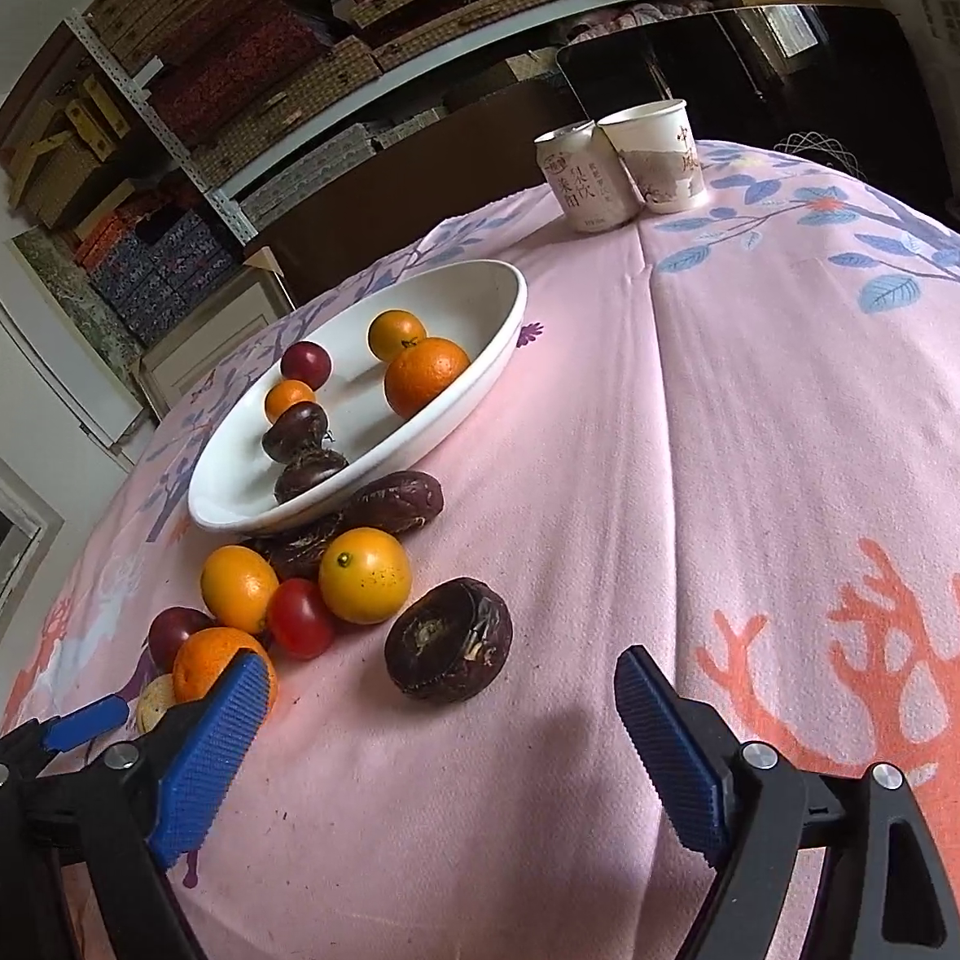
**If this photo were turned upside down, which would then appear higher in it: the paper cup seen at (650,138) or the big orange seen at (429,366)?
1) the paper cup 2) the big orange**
2)

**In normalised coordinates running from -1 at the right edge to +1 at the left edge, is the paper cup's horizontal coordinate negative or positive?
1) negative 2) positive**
1)

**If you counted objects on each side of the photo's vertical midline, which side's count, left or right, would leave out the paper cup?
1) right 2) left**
2)

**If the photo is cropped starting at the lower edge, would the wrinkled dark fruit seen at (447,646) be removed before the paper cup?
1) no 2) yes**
2)

